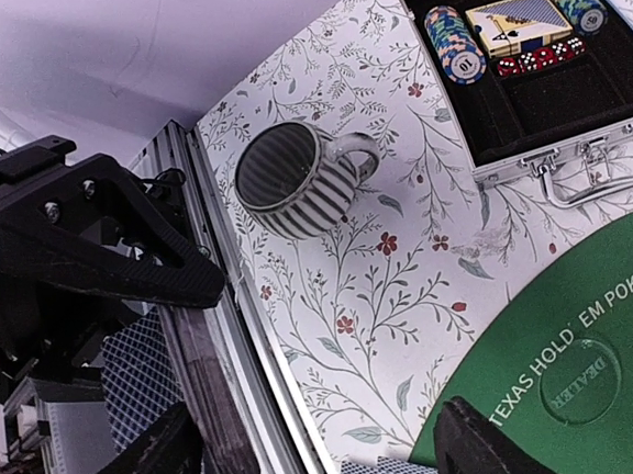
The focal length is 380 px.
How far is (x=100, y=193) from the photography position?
125 millimetres

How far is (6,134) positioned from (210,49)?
327mm

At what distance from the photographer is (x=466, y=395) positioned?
0.238m

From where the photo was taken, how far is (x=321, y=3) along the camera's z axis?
518 mm

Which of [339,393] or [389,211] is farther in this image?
[389,211]

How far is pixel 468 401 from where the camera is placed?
0.774 ft

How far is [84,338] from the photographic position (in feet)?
0.474

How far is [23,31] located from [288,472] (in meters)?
0.633

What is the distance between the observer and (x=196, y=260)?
12.2 centimetres

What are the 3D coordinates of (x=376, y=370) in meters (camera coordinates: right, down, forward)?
(0.047, 0.105, 0.281)

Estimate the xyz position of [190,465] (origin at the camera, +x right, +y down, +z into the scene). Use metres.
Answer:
(-0.033, 0.061, 0.083)

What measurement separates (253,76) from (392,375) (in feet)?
1.418

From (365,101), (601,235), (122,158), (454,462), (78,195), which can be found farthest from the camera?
(122,158)

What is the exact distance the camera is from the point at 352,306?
310 millimetres

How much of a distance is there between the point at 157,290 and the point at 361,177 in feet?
0.762

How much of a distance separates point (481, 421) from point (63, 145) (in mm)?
173

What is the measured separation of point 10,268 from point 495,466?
139 mm

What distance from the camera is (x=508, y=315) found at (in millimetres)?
242

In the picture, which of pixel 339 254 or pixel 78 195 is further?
pixel 339 254

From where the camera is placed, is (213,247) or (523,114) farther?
(213,247)

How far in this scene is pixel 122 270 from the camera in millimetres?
103

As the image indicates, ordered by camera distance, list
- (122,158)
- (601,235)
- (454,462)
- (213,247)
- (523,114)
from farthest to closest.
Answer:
1. (122,158)
2. (213,247)
3. (523,114)
4. (601,235)
5. (454,462)

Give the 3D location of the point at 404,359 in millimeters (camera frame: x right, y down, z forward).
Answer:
(68, 94, 272)
